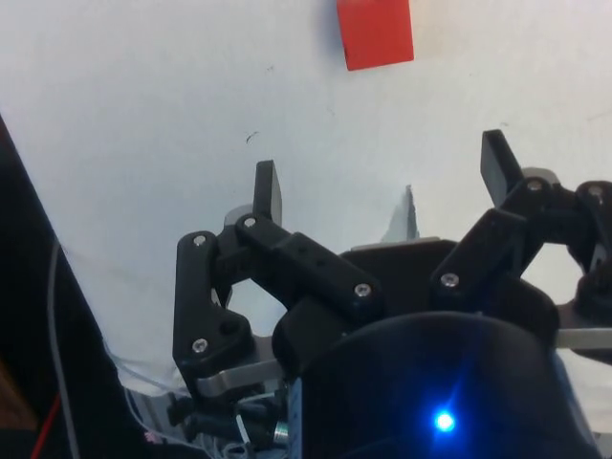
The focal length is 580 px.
[request] is the spot at (38, 364) further away than 50 centimetres from cam
Reply YES or NO.
[reply] YES
[request] Is there a red cube in this image? Reply YES or NO.
[reply] YES
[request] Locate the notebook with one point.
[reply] notebook not visible
[request] The spot at (99, 160) is how far from the camera, in centimeters? Roughly is fine. Say it as you would aloud.
[reply] fifty-six centimetres
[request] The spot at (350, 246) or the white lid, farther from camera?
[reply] no white lid in this image
